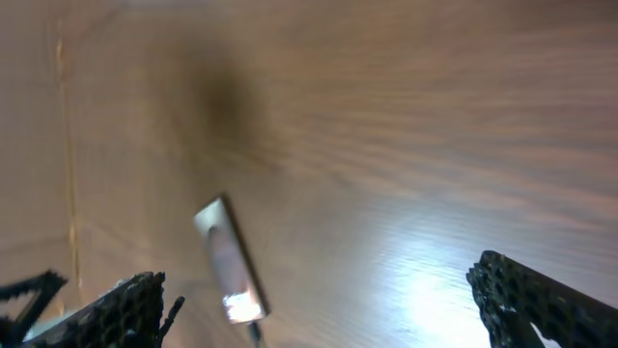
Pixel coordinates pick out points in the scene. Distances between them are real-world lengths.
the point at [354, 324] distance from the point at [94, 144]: 25.2 inches
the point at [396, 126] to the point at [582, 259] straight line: 6.1 inches
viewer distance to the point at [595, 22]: 7.4 inches
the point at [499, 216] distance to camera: 9.0 inches
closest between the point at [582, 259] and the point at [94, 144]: the point at [582, 259]
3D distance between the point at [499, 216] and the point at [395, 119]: 4.3 inches
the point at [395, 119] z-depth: 10.5 inches
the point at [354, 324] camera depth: 12.4 inches
